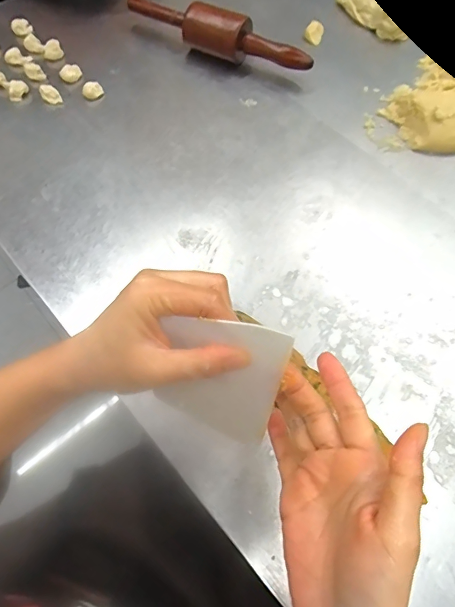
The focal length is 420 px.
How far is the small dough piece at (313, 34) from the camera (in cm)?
67.1
